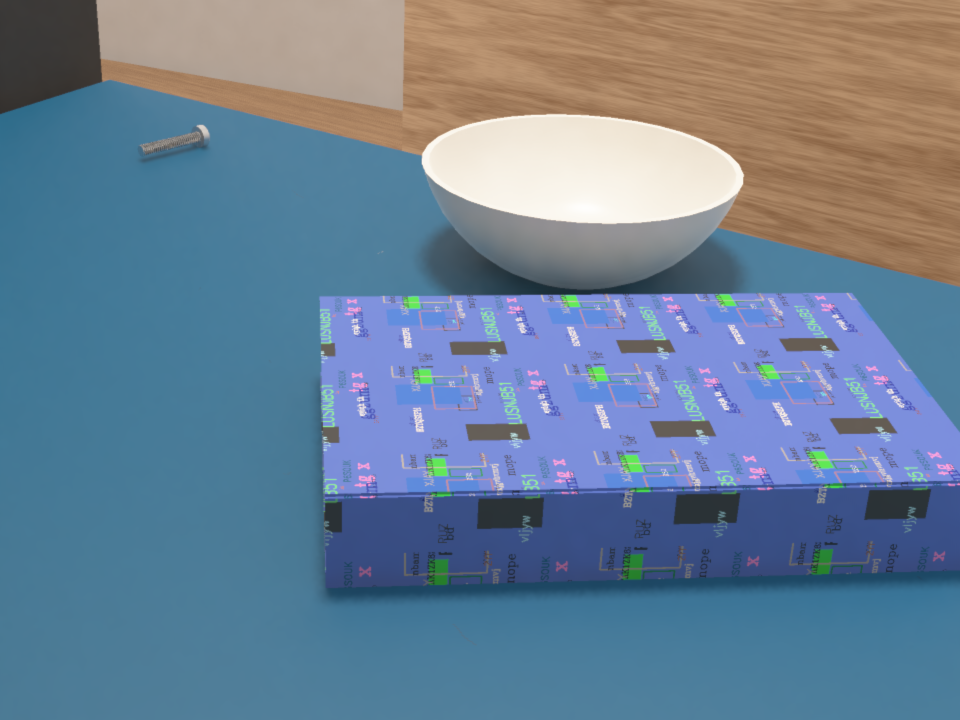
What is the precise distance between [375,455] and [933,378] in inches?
9.72

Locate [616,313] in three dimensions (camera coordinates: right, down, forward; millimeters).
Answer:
(50, -17, 560)

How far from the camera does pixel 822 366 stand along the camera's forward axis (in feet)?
1.73

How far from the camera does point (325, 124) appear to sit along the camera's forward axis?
3480mm

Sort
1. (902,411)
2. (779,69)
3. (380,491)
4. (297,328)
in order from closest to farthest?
(380,491) → (902,411) → (297,328) → (779,69)

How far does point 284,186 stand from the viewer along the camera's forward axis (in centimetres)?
75.5

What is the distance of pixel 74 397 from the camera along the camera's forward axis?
55.4cm

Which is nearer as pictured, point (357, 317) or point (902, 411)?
point (902, 411)

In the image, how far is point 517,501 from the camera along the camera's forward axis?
0.45 meters

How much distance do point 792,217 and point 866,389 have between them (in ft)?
1.87

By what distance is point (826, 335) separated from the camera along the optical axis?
550 millimetres

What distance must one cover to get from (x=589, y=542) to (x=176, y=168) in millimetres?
395

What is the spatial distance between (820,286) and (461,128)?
17.6 cm

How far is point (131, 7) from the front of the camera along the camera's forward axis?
3782 millimetres

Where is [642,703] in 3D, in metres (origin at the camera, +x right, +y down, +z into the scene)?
(0.044, 0.092, 0.413)

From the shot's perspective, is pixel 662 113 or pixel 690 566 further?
pixel 662 113

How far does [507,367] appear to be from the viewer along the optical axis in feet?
1.70
